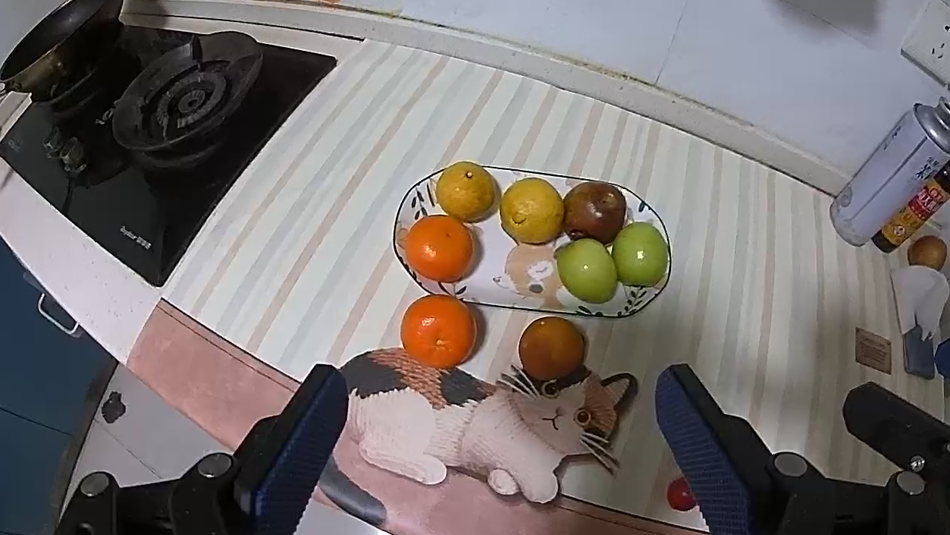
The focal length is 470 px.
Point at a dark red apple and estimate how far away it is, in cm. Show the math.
Pixel: (594, 209)
Endpoints: (564, 211), (627, 213)
Size in pixels = √((627 − 564)² + (213 − 211)²) = 63 px
Real size ≈ 6.2 cm
Distance from the camera = focal length × real size / size in pixels = 470 × 6.2 / 63 = 46.3 cm
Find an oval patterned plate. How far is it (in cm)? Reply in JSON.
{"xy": [638, 304], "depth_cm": 42.9}
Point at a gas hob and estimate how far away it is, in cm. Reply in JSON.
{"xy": [178, 128], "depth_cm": 50.6}
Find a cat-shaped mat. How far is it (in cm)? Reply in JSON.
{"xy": [482, 420], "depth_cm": 38.9}
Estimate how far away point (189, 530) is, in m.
0.053
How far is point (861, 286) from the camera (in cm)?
48.9
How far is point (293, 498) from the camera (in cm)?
7.7
